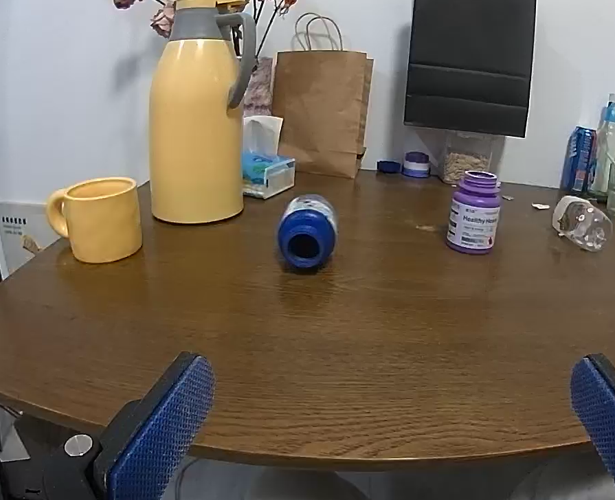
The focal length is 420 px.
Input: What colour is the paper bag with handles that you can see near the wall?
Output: Light brown
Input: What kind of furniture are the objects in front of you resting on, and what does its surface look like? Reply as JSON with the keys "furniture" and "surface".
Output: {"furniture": "table", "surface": "dark brown wood grain"}
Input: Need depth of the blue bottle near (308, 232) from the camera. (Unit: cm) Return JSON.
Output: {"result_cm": 42.2}
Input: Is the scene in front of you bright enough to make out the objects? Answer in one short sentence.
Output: Yes, the scene is lit well enough to make out the objects clearly.
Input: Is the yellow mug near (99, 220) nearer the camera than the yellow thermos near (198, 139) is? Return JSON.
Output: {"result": true}
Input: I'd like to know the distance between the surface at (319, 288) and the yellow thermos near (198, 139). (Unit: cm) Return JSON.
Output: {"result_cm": 25.9}
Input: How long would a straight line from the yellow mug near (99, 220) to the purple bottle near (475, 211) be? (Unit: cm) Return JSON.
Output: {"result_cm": 43.8}
